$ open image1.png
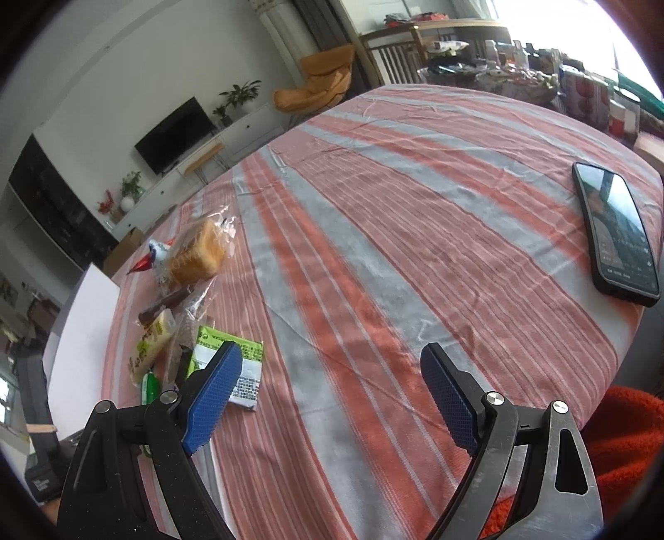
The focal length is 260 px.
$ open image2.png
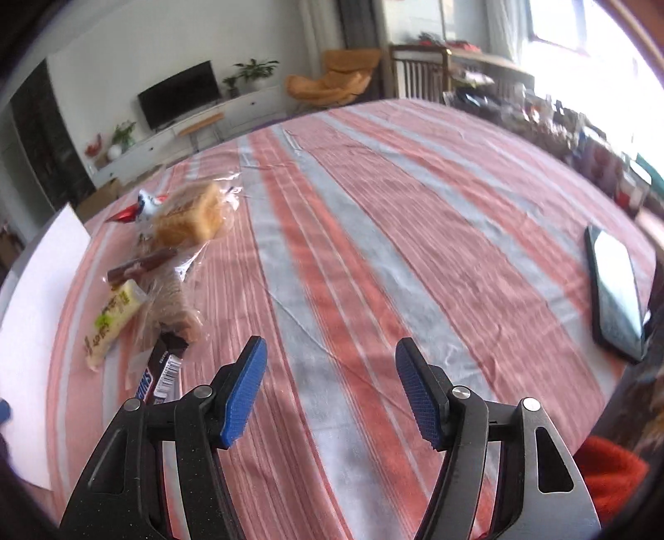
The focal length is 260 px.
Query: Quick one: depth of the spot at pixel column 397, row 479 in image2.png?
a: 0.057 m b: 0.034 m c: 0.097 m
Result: c
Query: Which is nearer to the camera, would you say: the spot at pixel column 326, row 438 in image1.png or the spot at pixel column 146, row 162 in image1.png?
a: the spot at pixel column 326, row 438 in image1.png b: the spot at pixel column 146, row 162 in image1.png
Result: a
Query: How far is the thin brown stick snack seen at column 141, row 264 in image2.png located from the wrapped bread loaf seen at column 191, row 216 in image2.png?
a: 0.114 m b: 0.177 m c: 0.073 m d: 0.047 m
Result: c
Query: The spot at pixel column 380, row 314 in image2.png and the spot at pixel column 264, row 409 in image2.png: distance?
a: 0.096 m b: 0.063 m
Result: a
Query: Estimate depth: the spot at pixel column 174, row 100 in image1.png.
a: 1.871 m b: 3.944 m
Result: a
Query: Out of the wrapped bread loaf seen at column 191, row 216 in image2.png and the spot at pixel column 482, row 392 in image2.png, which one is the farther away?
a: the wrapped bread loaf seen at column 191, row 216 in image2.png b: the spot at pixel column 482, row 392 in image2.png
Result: a
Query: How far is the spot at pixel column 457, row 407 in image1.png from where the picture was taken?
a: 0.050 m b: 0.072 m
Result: b
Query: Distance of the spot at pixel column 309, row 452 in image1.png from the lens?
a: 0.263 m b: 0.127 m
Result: b
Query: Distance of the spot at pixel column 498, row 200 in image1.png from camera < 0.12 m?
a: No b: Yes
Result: a
